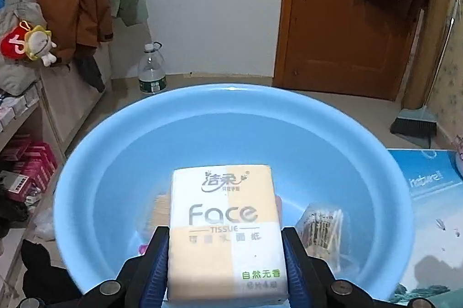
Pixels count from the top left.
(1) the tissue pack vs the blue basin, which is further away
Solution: the blue basin
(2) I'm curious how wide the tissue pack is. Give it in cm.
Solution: My estimate is 5 cm.
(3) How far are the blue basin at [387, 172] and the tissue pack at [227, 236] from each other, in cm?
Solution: 15 cm
